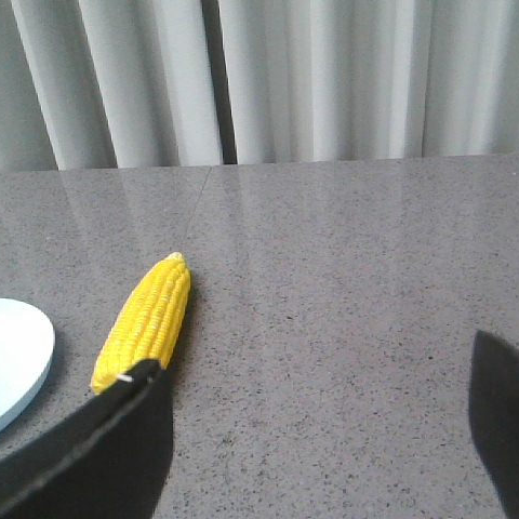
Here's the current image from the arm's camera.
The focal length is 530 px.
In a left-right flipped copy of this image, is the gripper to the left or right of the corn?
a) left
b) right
a) left
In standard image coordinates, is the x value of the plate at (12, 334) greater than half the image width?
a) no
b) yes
a) no
